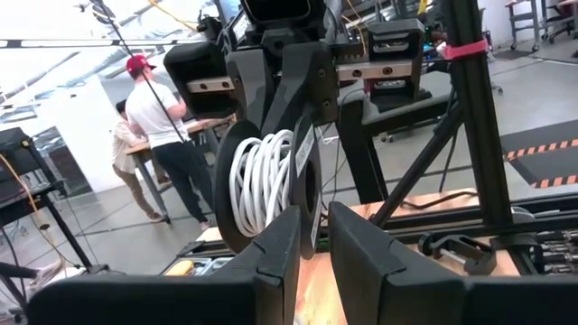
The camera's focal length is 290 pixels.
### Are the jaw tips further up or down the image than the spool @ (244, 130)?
In the image, the jaw tips appear further down.

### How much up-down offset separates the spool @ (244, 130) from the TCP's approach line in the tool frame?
In the gripper frame, the spool @ (244, 130)'s up/down displacement from the approach line is 2.2 cm up.

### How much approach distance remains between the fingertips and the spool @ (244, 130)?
The along-axis distance from the fingertips to the spool @ (244, 130) works out to 4.7 cm.

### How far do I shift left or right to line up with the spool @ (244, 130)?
Taken left-right from the claw, the spool @ (244, 130) is located 3.4 cm to the left.

